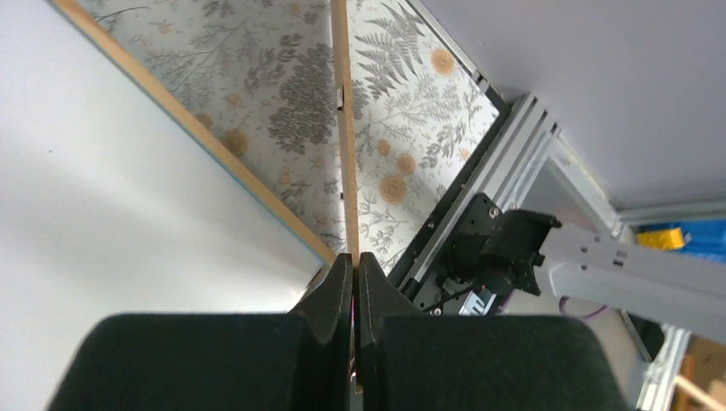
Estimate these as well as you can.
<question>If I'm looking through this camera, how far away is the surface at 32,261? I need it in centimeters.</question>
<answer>32</answer>
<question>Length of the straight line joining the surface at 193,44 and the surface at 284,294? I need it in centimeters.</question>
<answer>29</answer>
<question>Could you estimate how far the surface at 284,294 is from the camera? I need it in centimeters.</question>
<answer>41</answer>
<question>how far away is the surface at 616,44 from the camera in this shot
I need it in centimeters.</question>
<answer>49</answer>
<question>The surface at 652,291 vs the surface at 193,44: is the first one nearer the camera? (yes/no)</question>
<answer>Yes</answer>
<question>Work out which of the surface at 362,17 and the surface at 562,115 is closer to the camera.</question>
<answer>surface at 362,17</answer>
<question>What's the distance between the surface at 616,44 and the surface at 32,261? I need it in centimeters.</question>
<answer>71</answer>
